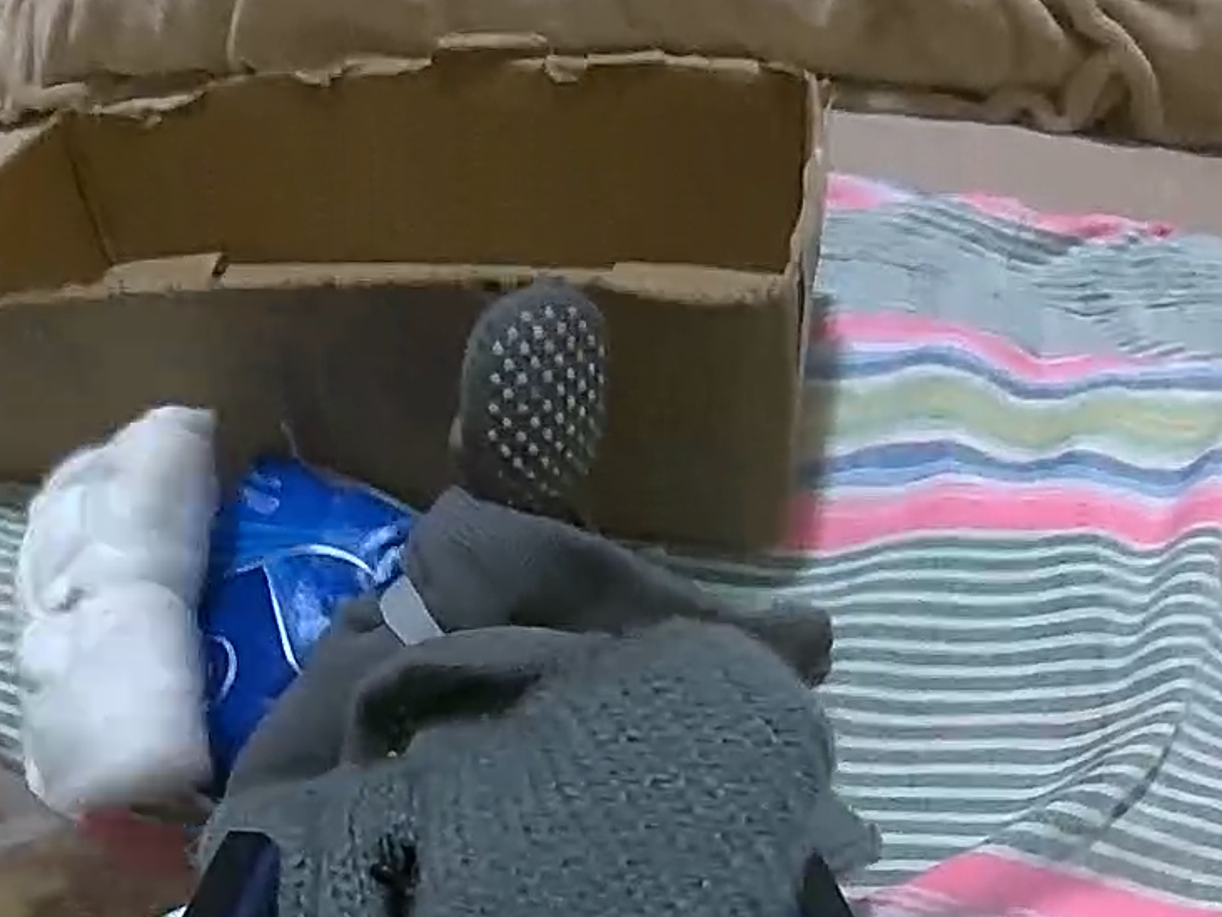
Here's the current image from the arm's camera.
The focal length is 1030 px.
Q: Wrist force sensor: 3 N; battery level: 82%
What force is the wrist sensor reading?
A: 3 N
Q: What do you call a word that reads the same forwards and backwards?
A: A palindrome
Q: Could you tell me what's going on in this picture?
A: A gripper is over a pile of grey fabric items, with a shiny blue packet and a white bundle nearby, in front of an open cardboard box on a striped cloth.
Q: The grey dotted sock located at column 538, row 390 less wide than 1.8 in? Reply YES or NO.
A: YES
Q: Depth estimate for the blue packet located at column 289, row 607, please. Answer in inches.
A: 8.1 in
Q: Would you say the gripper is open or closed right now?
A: It looks open
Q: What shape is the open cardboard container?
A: It is a rectangular box.
